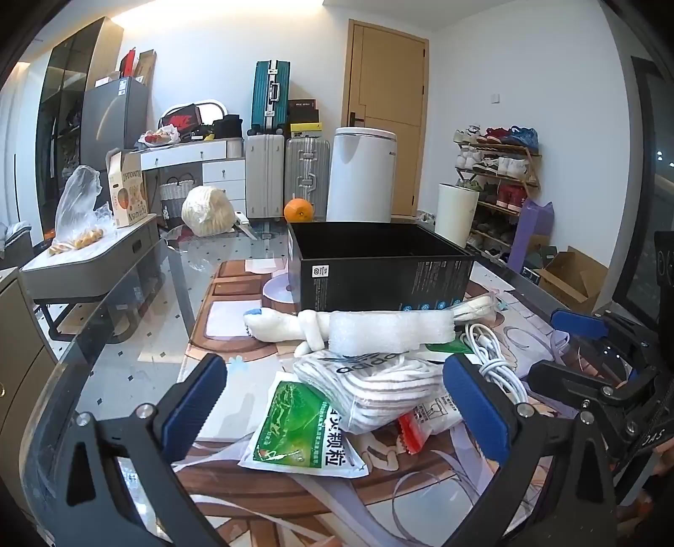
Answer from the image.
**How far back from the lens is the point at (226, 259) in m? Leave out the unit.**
0.38

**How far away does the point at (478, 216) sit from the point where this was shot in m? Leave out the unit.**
1.69

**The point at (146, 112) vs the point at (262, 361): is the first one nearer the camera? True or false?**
false

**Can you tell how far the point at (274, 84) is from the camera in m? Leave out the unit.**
1.51

